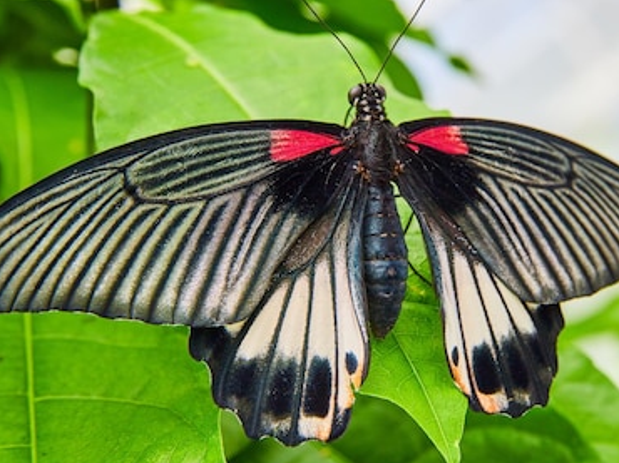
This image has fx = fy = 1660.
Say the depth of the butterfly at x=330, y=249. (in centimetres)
28.9 cm
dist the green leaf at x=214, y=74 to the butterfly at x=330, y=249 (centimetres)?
3.8 cm
